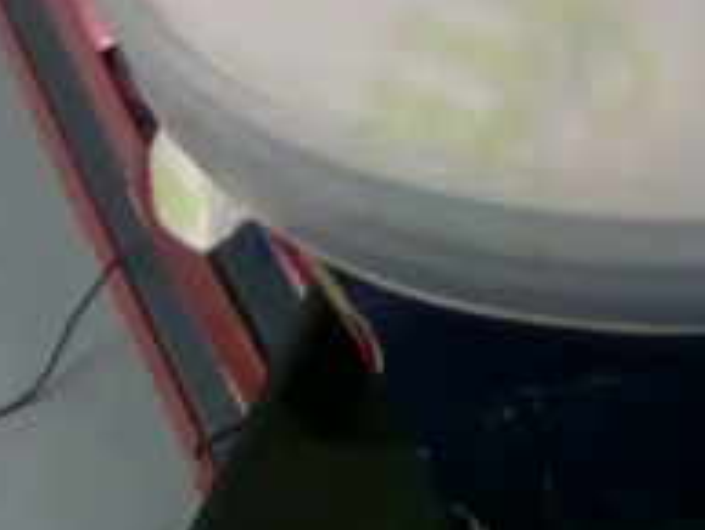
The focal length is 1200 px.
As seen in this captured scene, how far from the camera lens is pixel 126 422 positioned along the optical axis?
1307 mm

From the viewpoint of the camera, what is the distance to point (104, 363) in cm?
135.1

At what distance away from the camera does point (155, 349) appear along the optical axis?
1.28 meters

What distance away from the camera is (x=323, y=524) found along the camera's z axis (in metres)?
0.08

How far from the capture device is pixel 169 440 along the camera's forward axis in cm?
128.7

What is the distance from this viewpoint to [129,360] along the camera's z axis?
1346mm
